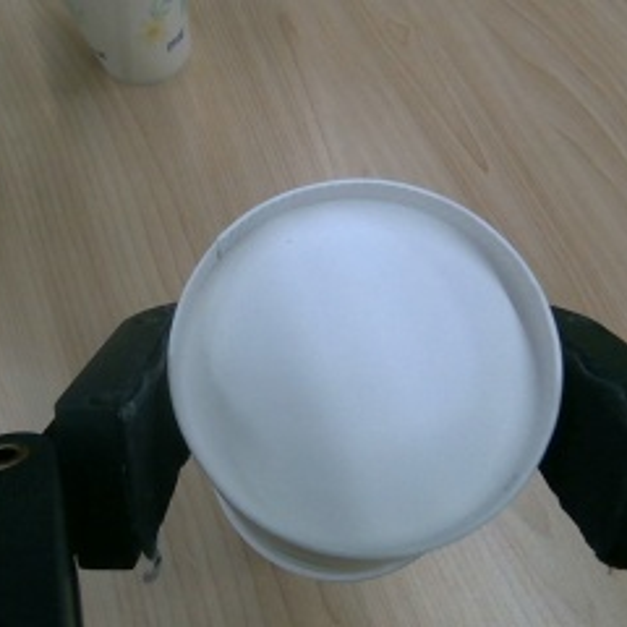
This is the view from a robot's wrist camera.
Q1. The cup seen at (x=367, y=359) is how far from the camera? A rough figure will do.
A1. 81 mm

Q2. Does a 30 mm opening suffice to grasp the cup seen at (x=367, y=359) across its width? Reply YES or NO.
A2. NO

